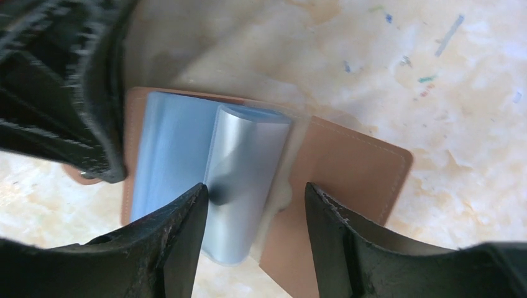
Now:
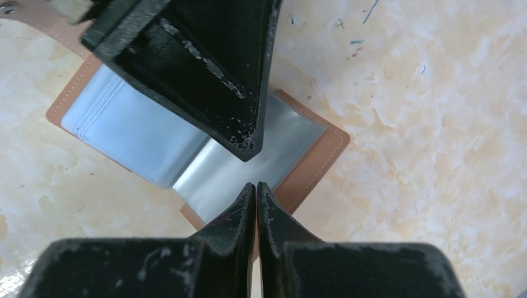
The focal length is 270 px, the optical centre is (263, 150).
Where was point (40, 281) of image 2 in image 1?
on the gripper
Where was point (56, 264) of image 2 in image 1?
on the gripper
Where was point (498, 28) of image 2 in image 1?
out of view
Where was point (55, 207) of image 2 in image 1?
hidden
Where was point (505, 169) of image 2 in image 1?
out of view
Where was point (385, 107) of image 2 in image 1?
[462, 146]
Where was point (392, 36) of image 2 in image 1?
[474, 65]
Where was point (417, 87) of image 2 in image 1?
[506, 119]
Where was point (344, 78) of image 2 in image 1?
[411, 121]
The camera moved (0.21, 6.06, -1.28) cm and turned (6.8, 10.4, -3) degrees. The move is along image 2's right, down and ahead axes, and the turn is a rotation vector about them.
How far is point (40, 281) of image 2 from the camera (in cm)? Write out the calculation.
Same point in image 1: it moves with the camera, so can't triangulate
Depth by eye ≈ 3.1 cm
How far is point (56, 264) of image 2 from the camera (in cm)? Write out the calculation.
Same point in image 1: it moves with the camera, so can't triangulate
Depth by eye ≈ 3.2 cm
